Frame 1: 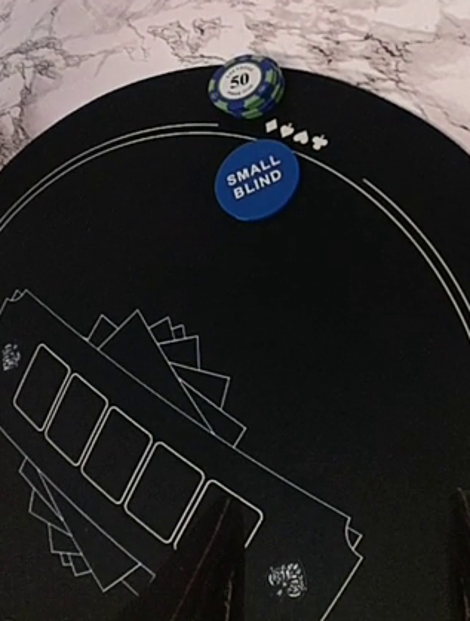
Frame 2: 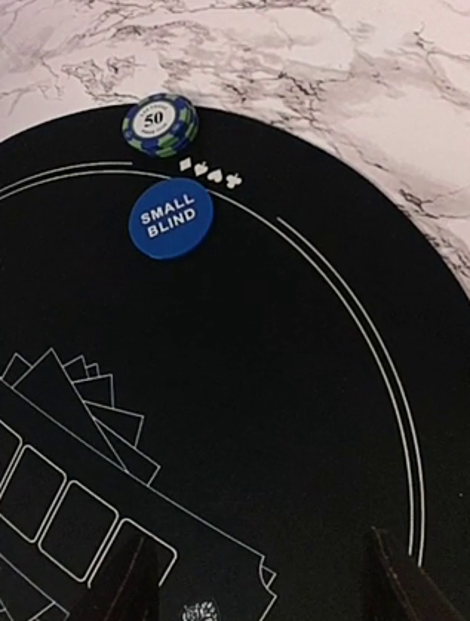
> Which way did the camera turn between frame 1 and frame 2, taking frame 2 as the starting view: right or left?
Left.
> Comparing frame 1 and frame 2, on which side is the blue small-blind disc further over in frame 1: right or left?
Right.
